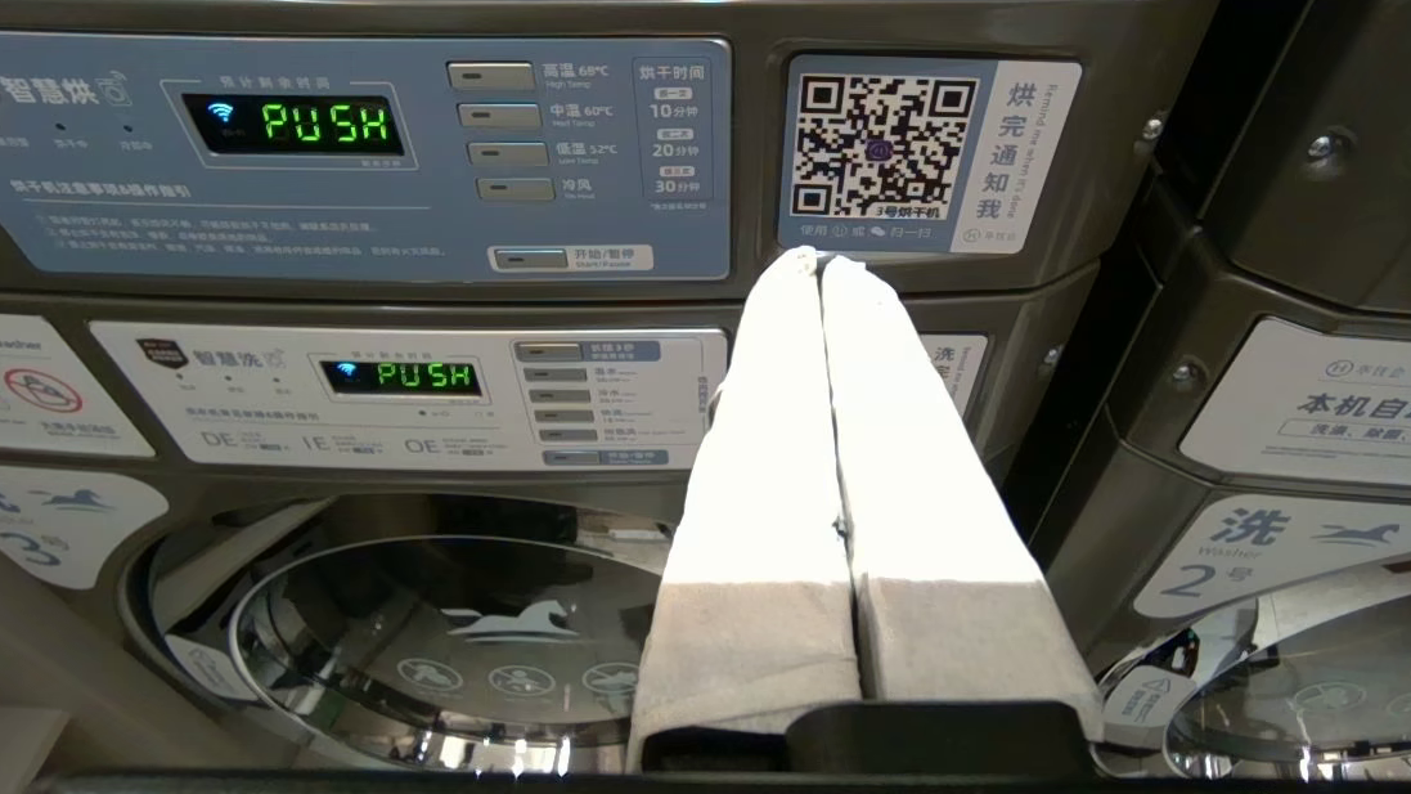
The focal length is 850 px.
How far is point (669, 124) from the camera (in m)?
0.290
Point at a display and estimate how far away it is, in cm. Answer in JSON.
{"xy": [246, 122], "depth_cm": 29.0}
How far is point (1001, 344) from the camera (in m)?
0.390
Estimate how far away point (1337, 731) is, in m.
0.739
